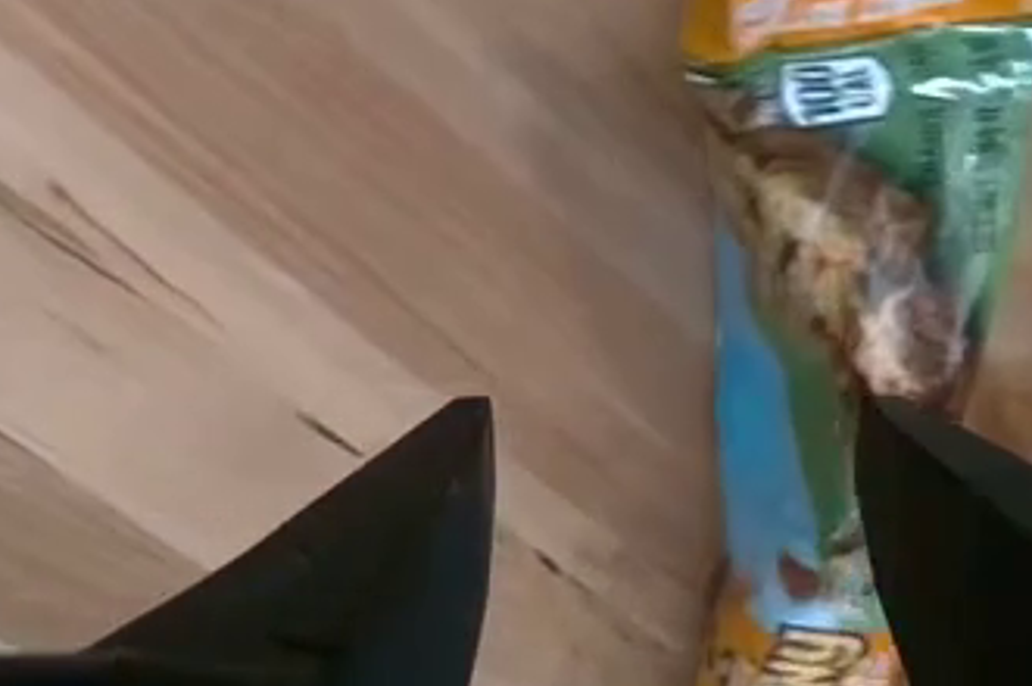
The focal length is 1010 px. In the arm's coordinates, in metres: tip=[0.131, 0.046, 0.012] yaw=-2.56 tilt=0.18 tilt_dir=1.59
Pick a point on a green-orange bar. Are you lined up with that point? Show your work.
Green-orange bar: pixel (846, 291)
Where the gripper would land: (680, 277)
Gap right in the image: about 0.018 m
Gap up in the image: about 0.011 m
Image right, in the arm's axes = (cos(yaw), sin(yaw)) = (cos(-2.56), sin(-2.56)) = (-0.836, -0.549)
Image up, in the arm's axes = (-sin(yaw), cos(yaw)) = (0.549, -0.836)
Move = gap right * image right + gap up * image up = 0.018 * (-0.836, -0.549) + 0.011 * (0.549, -0.836) = (-0.009, -0.019) m
Goal = tip + move = (0.131, 0.046) + (-0.009, -0.019) = (0.122, 0.027) m
Distance to move = sqrt((-0.009)^2 + (-0.019)^2) = 0.021 m
Lined up (within 0.02 m)? 0.021 >= 0.02, so no
